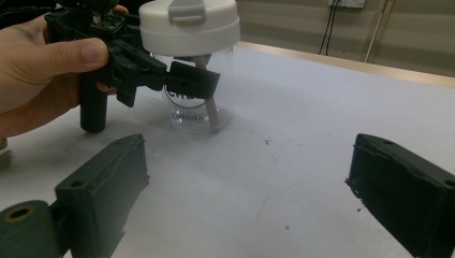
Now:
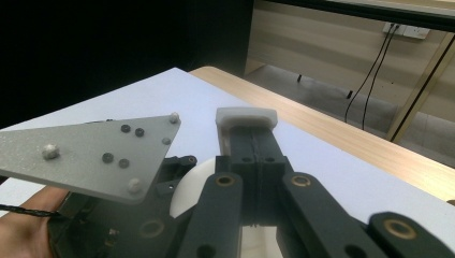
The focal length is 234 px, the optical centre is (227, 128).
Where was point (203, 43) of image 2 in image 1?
hidden
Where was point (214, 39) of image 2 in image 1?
hidden
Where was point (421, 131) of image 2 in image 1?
hidden
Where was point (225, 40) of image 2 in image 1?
hidden
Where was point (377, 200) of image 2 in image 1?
[314, 76]
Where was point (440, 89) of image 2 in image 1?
[383, 51]
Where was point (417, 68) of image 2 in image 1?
[361, 34]
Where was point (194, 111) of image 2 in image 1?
hidden
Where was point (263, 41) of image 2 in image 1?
hidden
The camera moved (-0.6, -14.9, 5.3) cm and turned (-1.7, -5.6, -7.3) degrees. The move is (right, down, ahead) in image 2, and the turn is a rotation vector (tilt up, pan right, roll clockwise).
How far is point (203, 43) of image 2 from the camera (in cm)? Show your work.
Match in image 1: hidden, so can't triangulate
Estimated depth ≈ 105.2 cm
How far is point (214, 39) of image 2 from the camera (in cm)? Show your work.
Match in image 1: hidden, so can't triangulate
Estimated depth ≈ 109.5 cm
